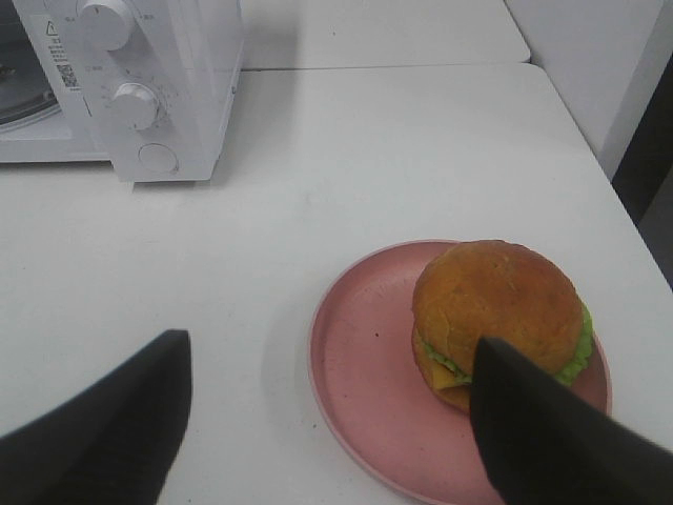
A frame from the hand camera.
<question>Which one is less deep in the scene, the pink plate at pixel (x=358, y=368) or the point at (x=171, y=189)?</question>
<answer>the pink plate at pixel (x=358, y=368)</answer>
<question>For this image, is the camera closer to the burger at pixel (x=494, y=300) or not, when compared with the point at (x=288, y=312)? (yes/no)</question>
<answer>yes</answer>
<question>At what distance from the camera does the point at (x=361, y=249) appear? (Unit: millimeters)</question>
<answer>468 mm</answer>
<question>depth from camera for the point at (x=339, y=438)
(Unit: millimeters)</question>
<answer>329 mm</answer>
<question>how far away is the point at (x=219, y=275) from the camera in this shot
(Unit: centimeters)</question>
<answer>45.4 cm</answer>
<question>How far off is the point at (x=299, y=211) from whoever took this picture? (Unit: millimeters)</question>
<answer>505 mm</answer>
